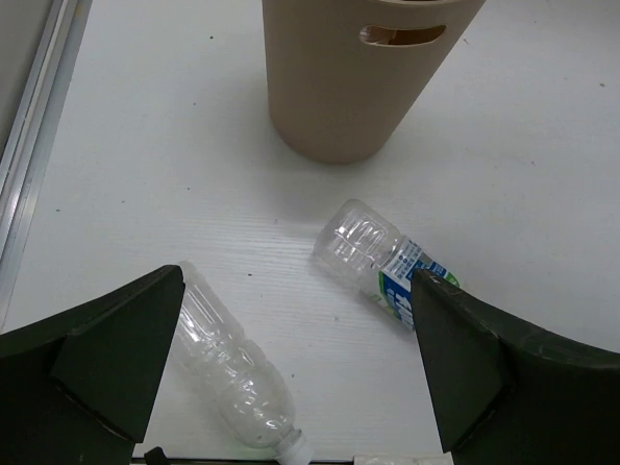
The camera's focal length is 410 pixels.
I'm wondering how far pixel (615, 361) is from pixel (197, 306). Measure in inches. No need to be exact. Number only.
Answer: 15
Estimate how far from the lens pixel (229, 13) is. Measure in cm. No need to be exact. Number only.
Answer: 54
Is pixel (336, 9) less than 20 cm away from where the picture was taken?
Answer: no
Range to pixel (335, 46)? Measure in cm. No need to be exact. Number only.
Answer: 30
